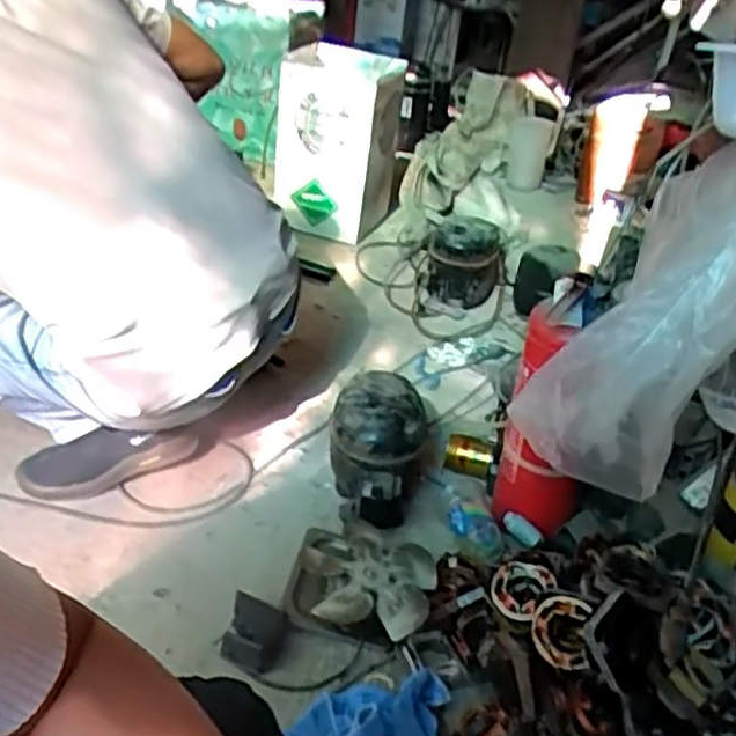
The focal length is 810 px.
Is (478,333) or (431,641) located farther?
(478,333)

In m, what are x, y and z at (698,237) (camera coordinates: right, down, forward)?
(0.285, -0.112, 0.698)

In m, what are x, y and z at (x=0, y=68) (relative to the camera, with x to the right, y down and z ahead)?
(-0.420, -0.342, 0.925)

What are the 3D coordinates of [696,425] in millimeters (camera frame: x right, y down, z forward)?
(531, 93, 1309)

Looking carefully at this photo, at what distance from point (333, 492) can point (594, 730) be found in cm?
53.3

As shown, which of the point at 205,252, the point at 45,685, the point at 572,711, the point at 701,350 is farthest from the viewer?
the point at 205,252

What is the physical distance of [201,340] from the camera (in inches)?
41.11

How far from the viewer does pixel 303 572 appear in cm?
106.3

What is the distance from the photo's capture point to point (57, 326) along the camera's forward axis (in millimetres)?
983

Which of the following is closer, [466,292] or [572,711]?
[572,711]

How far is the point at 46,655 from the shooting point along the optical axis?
34.3 cm

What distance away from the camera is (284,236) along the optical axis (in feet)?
3.80

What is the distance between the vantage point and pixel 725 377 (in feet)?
2.32

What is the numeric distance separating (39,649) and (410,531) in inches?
35.63

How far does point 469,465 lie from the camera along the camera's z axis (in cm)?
133.7

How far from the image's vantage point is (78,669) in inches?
14.49

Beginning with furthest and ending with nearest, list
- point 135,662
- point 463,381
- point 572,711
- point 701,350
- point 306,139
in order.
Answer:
point 306,139 > point 463,381 > point 572,711 > point 701,350 > point 135,662

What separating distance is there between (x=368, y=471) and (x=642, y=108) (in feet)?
5.34

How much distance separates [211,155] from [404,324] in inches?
31.63

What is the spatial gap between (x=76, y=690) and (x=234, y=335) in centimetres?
76.4

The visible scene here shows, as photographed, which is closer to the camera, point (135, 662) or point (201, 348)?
point (135, 662)

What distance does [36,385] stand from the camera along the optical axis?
40.96 inches

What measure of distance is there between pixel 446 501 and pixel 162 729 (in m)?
0.91
